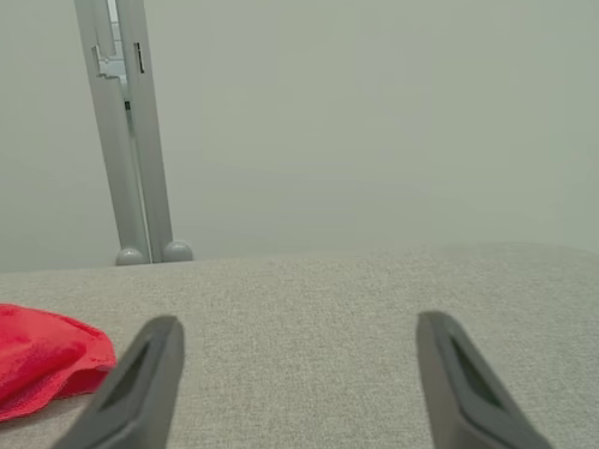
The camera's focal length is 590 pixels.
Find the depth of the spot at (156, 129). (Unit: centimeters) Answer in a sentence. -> The camera sees the spot at (156, 129) at a depth of 70.6 centimeters.
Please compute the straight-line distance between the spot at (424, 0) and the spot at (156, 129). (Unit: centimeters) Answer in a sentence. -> The real-world distance between the spot at (424, 0) and the spot at (156, 129) is approximately 34.0 centimeters.
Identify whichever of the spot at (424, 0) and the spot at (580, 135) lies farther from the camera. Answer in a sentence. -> Out of the spot at (424, 0) and the spot at (580, 135), the one further from the camera is the spot at (580, 135).
